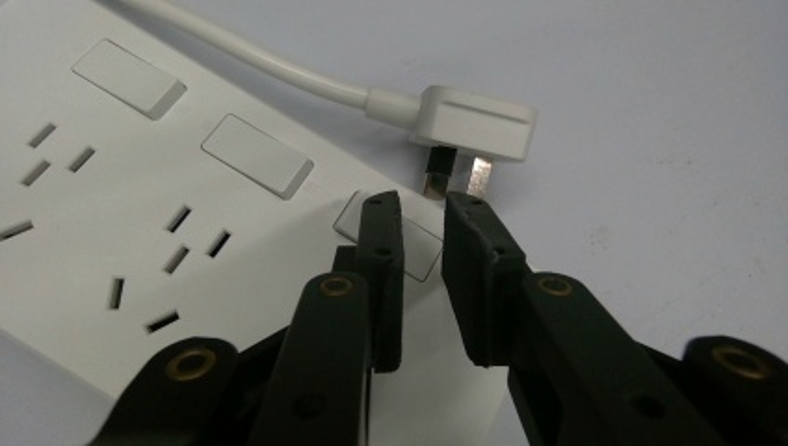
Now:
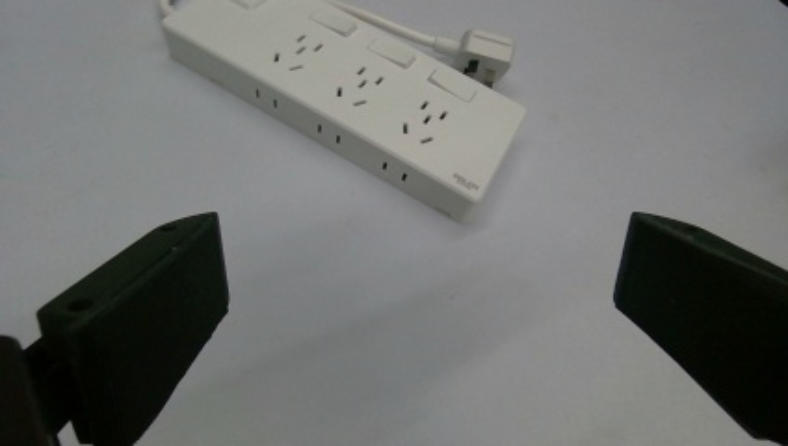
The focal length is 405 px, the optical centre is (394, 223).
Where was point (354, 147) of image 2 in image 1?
hidden
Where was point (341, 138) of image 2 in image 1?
hidden
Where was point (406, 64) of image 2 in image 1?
[287, 188]
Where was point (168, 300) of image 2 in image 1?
on the gripper
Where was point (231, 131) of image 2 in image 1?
out of view
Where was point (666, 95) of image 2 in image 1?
out of view
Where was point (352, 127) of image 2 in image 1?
hidden
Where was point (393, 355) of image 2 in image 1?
out of view
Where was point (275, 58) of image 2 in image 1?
out of view
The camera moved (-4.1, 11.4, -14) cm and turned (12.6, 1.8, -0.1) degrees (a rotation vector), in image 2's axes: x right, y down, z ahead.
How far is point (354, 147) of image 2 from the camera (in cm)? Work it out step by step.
In image 1: hidden, so can't triangulate
Depth by eye ≈ 23.0 cm
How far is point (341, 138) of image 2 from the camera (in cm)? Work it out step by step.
In image 1: hidden, so can't triangulate
Depth by eye ≈ 22.9 cm
